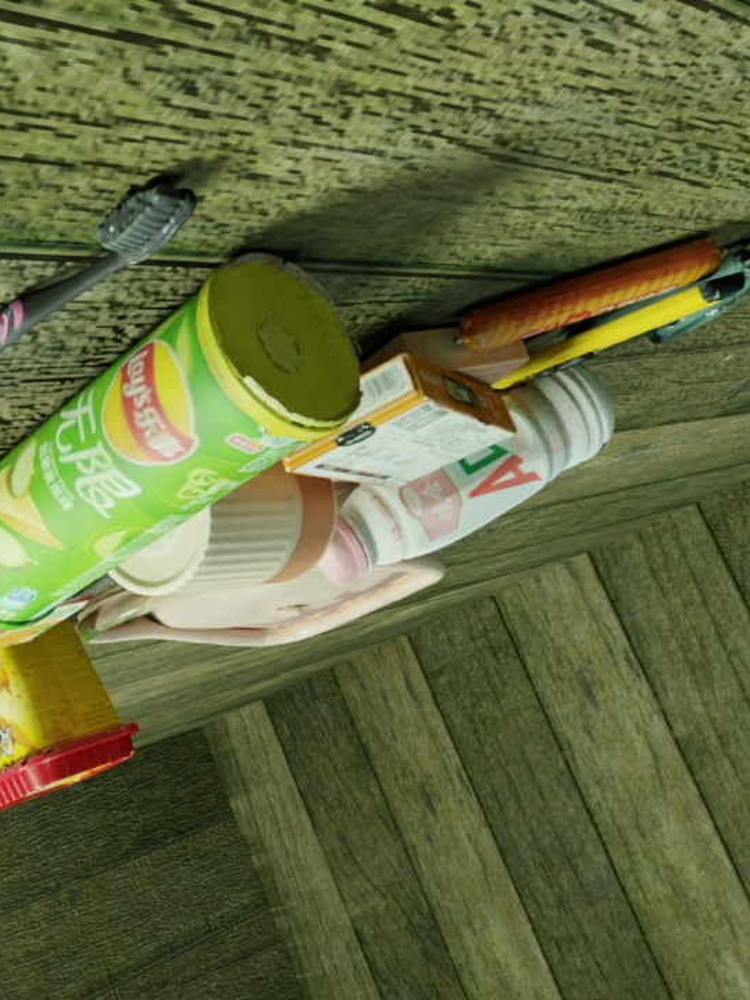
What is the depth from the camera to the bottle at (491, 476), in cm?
75.8
